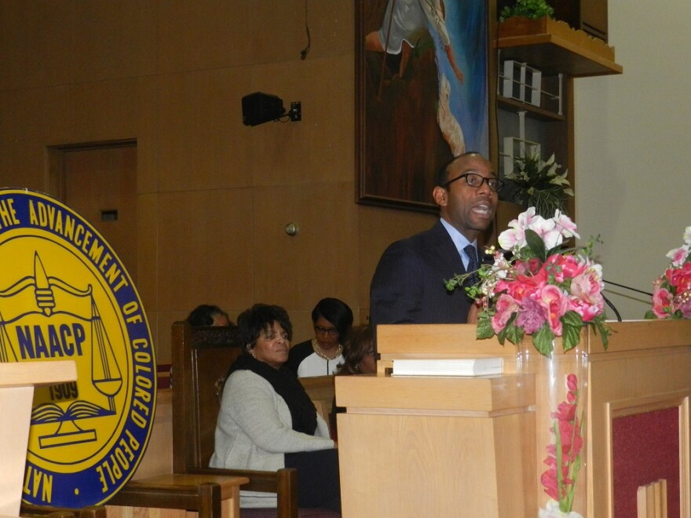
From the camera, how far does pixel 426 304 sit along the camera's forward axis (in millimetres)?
4903

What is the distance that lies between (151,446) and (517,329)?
3022 mm

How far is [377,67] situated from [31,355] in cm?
806

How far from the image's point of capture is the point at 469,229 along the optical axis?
5077mm

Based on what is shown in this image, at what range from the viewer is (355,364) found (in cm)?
795

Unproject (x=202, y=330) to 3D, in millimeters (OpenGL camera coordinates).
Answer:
(-499, -249, -6802)

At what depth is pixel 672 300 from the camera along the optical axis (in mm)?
4948

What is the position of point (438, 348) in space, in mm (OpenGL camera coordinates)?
(178, -172, -3718)

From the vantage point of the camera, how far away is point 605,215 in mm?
17199

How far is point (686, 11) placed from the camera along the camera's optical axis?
16.6 metres

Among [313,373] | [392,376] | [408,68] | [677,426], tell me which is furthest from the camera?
[408,68]

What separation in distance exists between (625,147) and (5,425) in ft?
50.7

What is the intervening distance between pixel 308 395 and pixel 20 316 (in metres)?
4.38

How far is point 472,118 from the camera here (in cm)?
1410

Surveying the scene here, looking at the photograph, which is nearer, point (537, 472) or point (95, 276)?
point (537, 472)

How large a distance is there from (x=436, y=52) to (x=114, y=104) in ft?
7.26

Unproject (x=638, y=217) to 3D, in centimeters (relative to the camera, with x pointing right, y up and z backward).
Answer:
(256, 36, -1697)

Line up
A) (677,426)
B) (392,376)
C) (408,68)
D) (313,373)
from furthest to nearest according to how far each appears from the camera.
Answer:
(408,68) > (313,373) > (677,426) > (392,376)

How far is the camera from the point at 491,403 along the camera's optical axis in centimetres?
328

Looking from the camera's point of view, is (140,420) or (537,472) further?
(140,420)

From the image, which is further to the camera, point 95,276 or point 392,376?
point 95,276

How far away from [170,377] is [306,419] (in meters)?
0.83

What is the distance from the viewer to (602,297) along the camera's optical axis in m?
3.60
